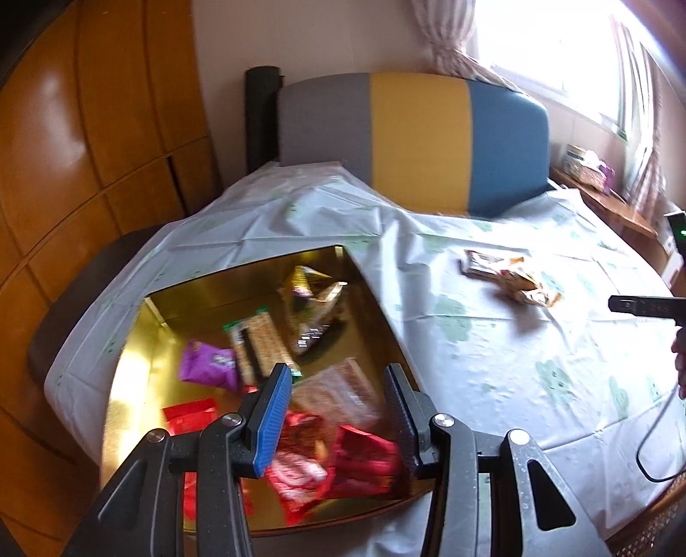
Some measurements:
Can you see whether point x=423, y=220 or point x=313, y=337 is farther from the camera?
point x=423, y=220
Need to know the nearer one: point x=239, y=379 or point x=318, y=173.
point x=239, y=379
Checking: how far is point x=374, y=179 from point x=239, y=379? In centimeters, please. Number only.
89.7
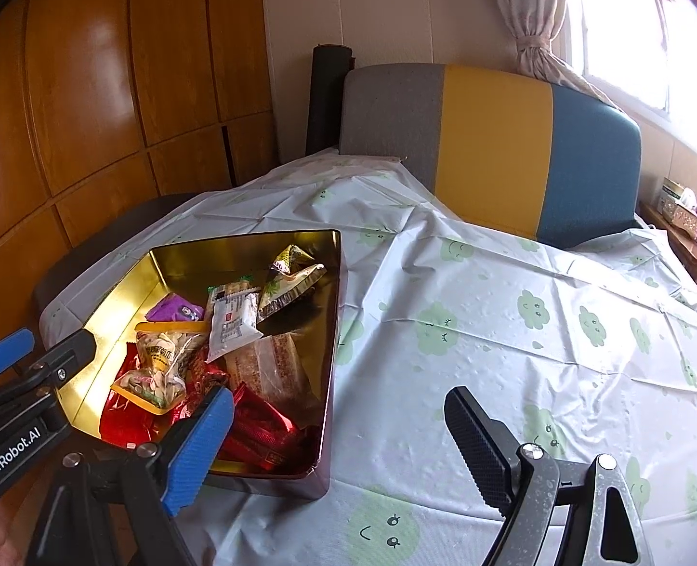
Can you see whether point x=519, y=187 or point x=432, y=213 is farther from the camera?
point x=519, y=187
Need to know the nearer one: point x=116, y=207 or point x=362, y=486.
point x=362, y=486
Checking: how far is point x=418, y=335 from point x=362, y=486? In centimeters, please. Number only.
15.0
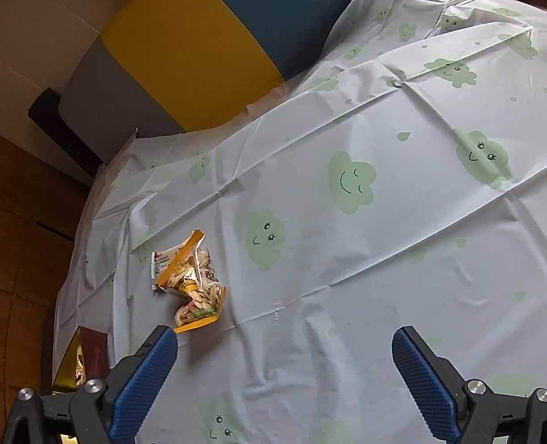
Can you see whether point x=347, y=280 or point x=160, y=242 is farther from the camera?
point x=160, y=242
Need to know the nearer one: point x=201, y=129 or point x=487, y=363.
point x=487, y=363
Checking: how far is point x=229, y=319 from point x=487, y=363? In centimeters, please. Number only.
21.9
